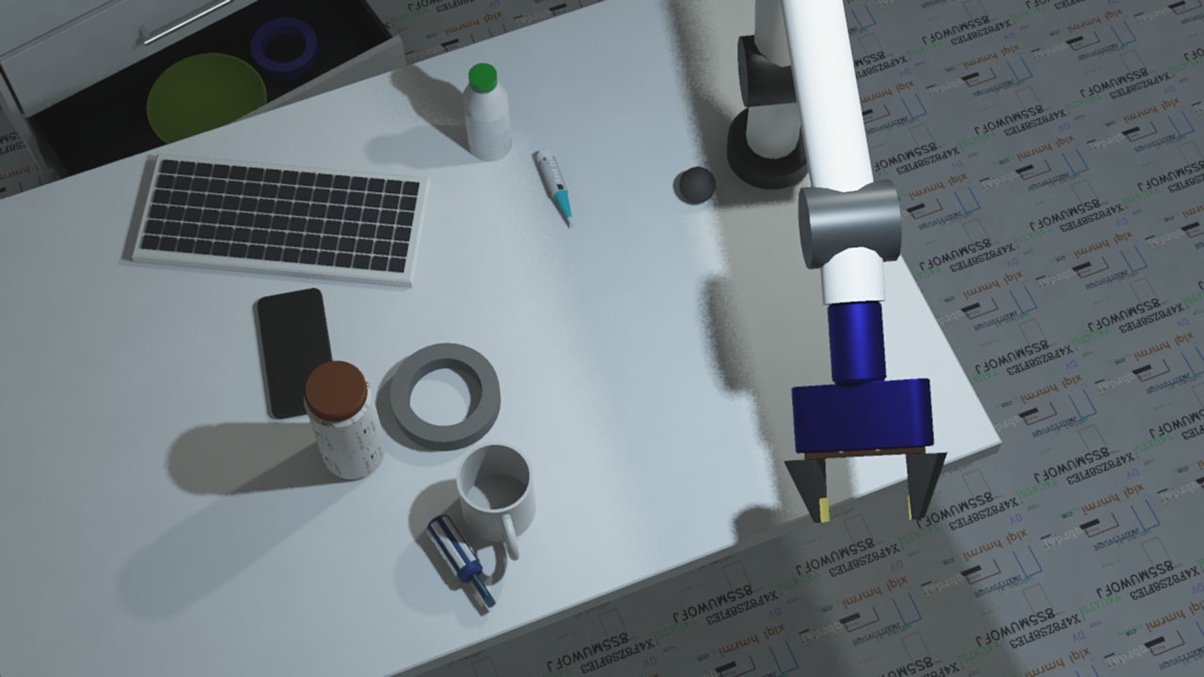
### In this picture, how far from the camera is the spot at column 795, row 152 (centimetres)?
207cm

### what is distance of the spot at column 329, row 206 to the camera
Report lengths in centimetres.
207cm

### How much is the distance from the spot at column 910, row 561 to the marker at column 555, row 181 (centimetres)?
106cm

### How far is the screwdriver at column 458, row 554 from where the picture was taken (centimetres)?
188cm

### What is the depth value of the phone at column 293, row 346 (centimetres)?
200cm

### distance from the screwdriver at column 458, row 554 to the ball at column 697, row 184 (centimetres)?
48cm

### What is the true 3D distance from the phone at column 293, row 346 to the spot at column 488, row 530 (centimetres)?
30cm

### From where this photo was taken, how far away is the ball at column 697, row 184 (centimetres)?
205cm

